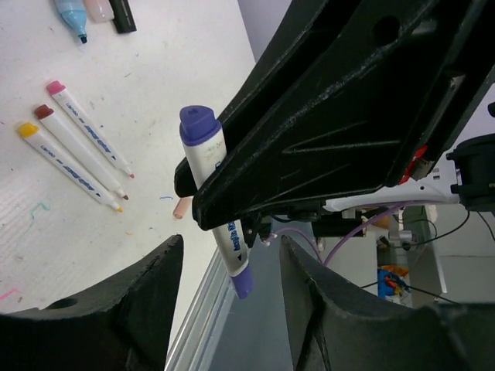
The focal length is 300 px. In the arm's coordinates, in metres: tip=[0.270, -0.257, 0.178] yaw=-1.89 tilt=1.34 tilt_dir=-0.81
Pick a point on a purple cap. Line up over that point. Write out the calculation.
Purple cap: pixel (199, 125)
Spot straight below the gripper: (29, 240)
Gap right in the image ≈ -0.064 m, after correcting for the viewing angle (in raw pixels, the point is right of the landing spot)
Gap up in the image ≈ 0.029 m
Image right, in the arm's axes = (cos(yaw), sin(yaw)) = (cos(-1.89), sin(-1.89)) = (-0.314, -0.949)
Image up, in the arm's axes = (-sin(yaw), cos(yaw)) = (0.949, -0.314)
Move = gap right * image right + gap up * image up = -0.064 * (-0.314, -0.949) + 0.029 * (0.949, -0.314) = (0.048, 0.052) m
New position = tip + move = (0.270, -0.257) + (0.048, 0.052) = (0.318, -0.205) m
Distance to move = sqrt(0.048^2 + 0.052^2) = 0.071 m
Lined up before the move (within 0.02 m)? 0.071 >= 0.02, so no
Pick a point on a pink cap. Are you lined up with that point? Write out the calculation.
Pink cap: pixel (54, 88)
Spot straight below the gripper: (29, 240)
Gap right in the image ≈ -0.002 m
Gap up in the image ≈ 0.120 m
Image right, in the arm's axes = (cos(yaw), sin(yaw)) = (cos(-1.89), sin(-1.89)) = (-0.314, -0.949)
Image up, in the arm's axes = (-sin(yaw), cos(yaw)) = (0.949, -0.314)
Move = gap right * image right + gap up * image up = -0.002 * (-0.314, -0.949) + 0.120 * (0.949, -0.314) = (0.115, -0.036) m
New position = tip + move = (0.270, -0.257) + (0.115, -0.036) = (0.385, -0.293) m
Distance to move = sqrt(0.115^2 + (-0.036)^2) = 0.121 m
Lined up (within 0.02 m)? 0.121 >= 0.02, so no
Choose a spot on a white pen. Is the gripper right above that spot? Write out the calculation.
White pen: pixel (33, 134)
Spot straight below the gripper: (29, 240)
Gap right in the image ≈ -0.012 m
Gap up in the image ≈ 0.076 m
Image right, in the arm's axes = (cos(yaw), sin(yaw)) = (cos(-1.89), sin(-1.89)) = (-0.314, -0.949)
Image up, in the arm's axes = (-sin(yaw), cos(yaw)) = (0.949, -0.314)
Move = gap right * image right + gap up * image up = -0.012 * (-0.314, -0.949) + 0.076 * (0.949, -0.314) = (0.076, -0.012) m
New position = tip + move = (0.270, -0.257) + (0.076, -0.012) = (0.346, -0.269) m
Distance to move = sqrt(0.076^2 + (-0.012)^2) = 0.077 m
Lined up (within 0.02 m)? 0.077 >= 0.02, so no
